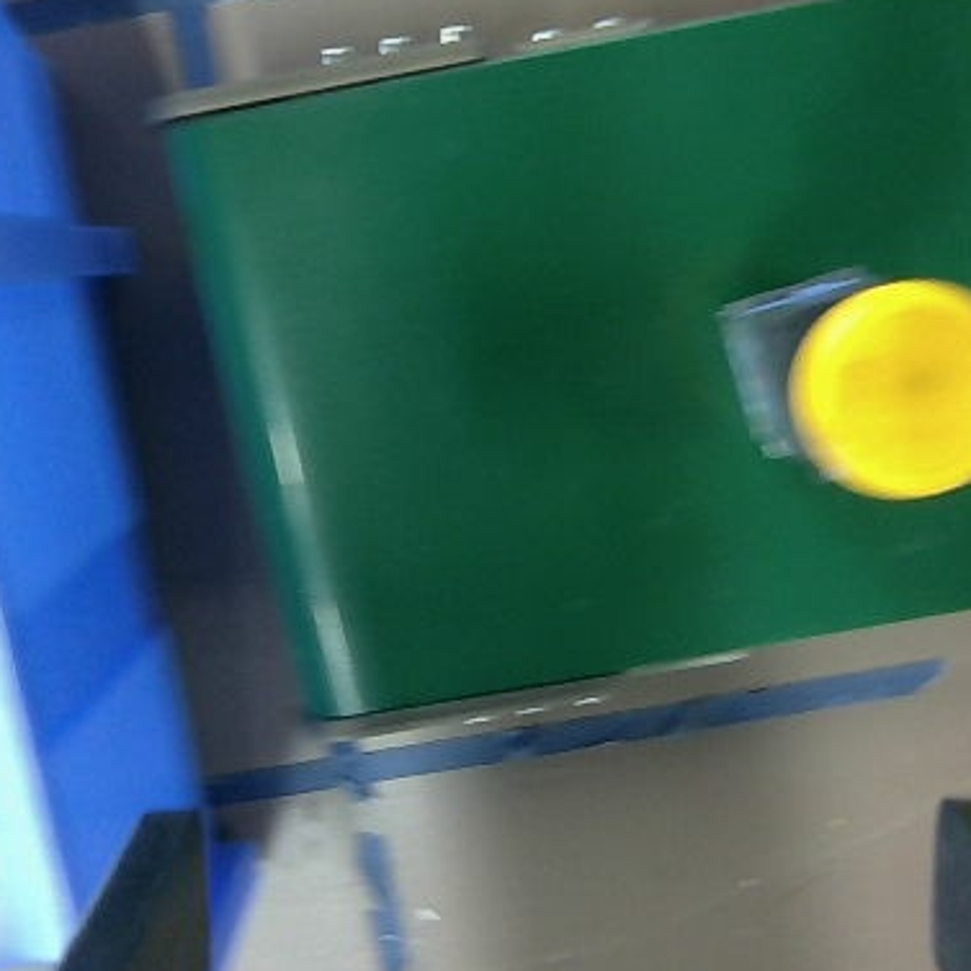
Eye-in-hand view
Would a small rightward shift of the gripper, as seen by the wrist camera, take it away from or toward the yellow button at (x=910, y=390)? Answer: toward
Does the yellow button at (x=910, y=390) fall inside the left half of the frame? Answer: no
